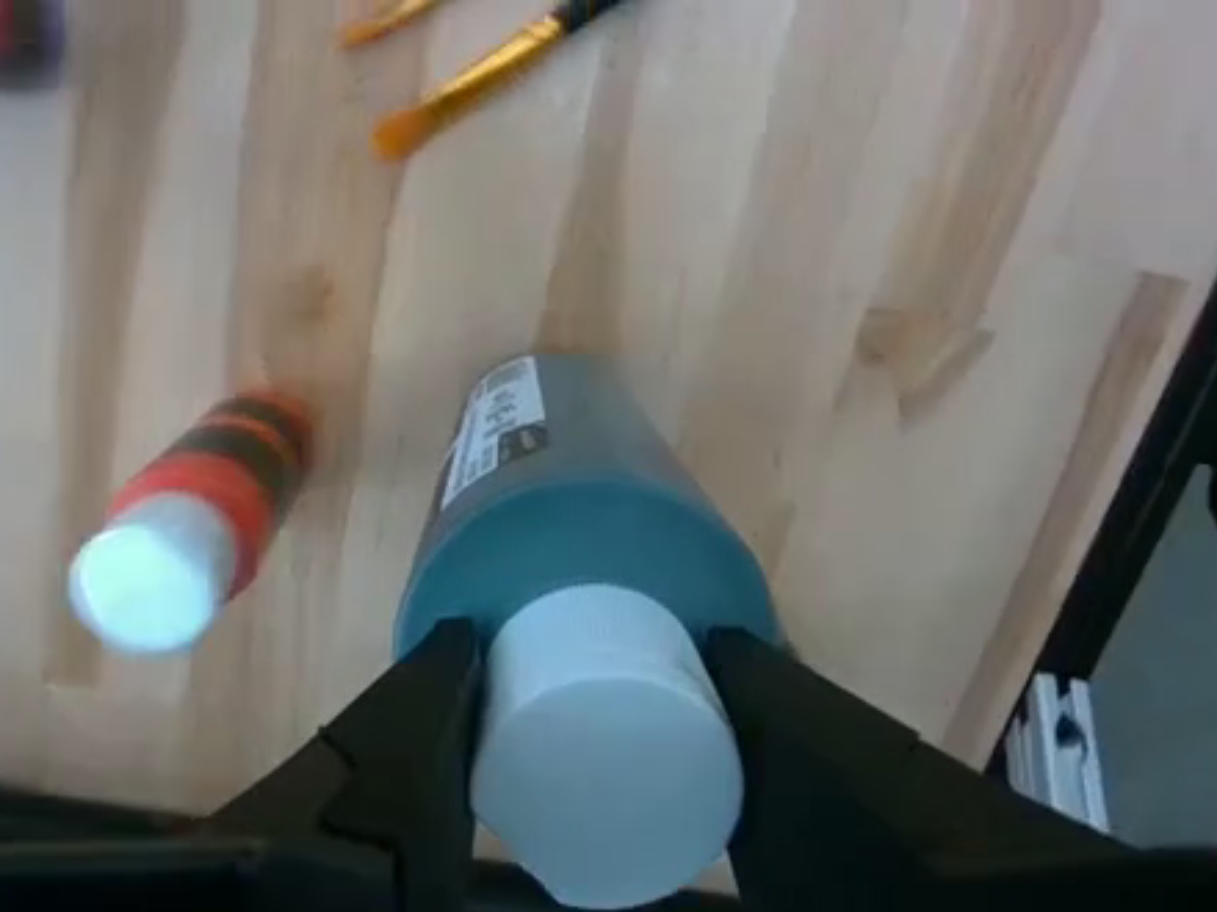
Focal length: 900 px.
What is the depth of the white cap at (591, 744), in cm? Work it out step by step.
Physical size ≈ 3.2 cm
Opposite edges: (530, 605), (659, 896)
Size in pixels = sqrt((659 - 530)^2 + (896 - 605)^2) = 318 px
Distance from the camera = focal length * physical size / size in pixels = 900 * 3.2 / 318 = 9.1 cm
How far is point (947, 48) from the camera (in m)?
0.230
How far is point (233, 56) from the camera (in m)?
0.225
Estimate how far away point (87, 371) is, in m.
0.251
